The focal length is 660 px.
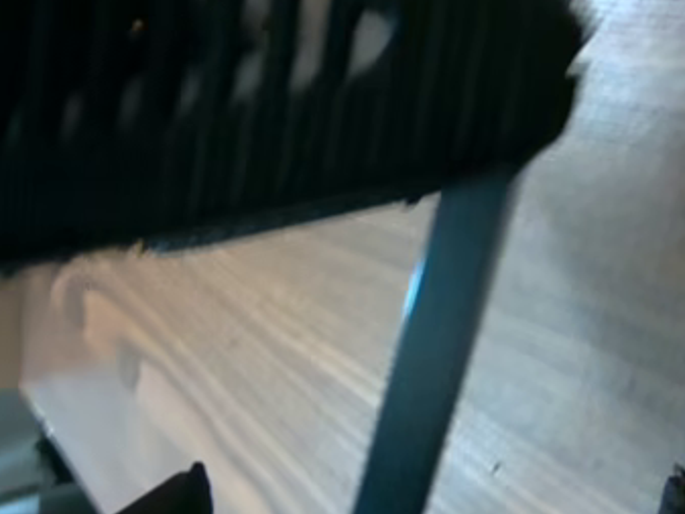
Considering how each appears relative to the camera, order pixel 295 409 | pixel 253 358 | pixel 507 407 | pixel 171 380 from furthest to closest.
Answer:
pixel 171 380
pixel 253 358
pixel 295 409
pixel 507 407

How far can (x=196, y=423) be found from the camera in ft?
1.442

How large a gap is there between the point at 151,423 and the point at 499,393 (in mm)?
333

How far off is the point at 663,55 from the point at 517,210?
0.069 m

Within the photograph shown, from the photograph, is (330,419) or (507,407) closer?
(507,407)

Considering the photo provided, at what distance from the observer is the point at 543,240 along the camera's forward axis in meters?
0.218

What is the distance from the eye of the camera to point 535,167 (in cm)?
22.0

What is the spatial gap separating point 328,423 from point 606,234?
0.581ft

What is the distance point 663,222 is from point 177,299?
338 millimetres

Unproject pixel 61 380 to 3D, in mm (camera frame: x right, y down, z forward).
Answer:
(-265, 119, 671)

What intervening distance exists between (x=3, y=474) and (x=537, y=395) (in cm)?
229.9

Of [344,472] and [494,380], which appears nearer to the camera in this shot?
[494,380]

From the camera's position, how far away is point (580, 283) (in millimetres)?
207

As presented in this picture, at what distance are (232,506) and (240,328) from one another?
0.365ft

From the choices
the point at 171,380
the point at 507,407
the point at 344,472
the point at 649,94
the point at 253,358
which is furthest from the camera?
the point at 171,380

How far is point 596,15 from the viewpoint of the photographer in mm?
199

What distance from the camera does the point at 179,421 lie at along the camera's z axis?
45.9cm

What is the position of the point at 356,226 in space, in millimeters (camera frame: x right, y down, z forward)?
(7, -14, 298)

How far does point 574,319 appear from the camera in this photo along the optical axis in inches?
8.22

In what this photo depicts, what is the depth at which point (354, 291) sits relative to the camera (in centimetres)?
30.1

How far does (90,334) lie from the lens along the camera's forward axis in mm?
593

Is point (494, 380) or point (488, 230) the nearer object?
point (488, 230)

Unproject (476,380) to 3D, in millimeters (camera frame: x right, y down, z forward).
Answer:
(51, 47, 245)
